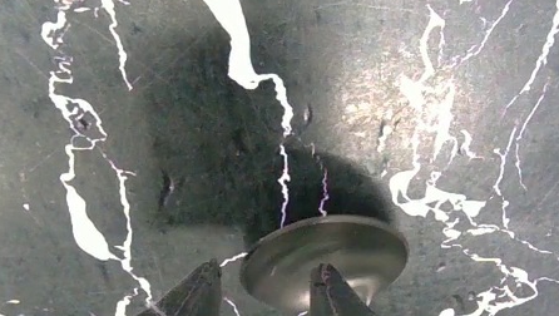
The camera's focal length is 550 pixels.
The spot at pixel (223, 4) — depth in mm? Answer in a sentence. The distance between the lens and the spot at pixel (223, 4) is 143 millimeters.
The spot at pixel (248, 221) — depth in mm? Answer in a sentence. The distance between the lens and the spot at pixel (248, 221) is 168 millimeters.
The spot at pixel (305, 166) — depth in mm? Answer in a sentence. The distance between the lens and the spot at pixel (305, 166) is 161 millimeters.
